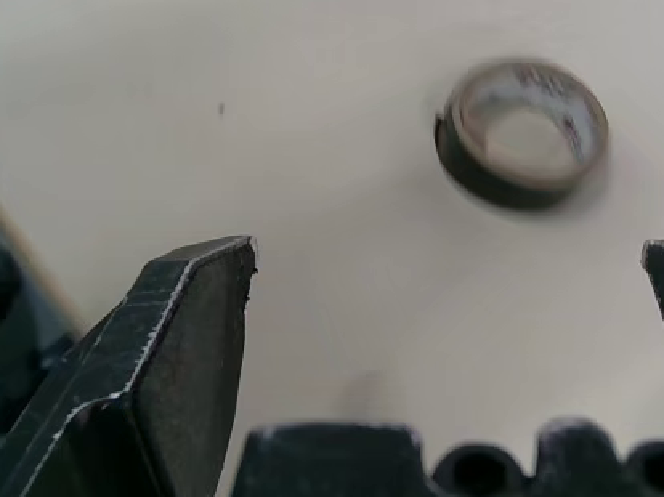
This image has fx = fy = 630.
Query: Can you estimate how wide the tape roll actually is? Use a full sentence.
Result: The physical width of the tape roll comes out to 5.1 centimeters.
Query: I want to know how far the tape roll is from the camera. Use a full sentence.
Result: In camera coordinates, the tape roll has a depth of 20.6 centimeters.
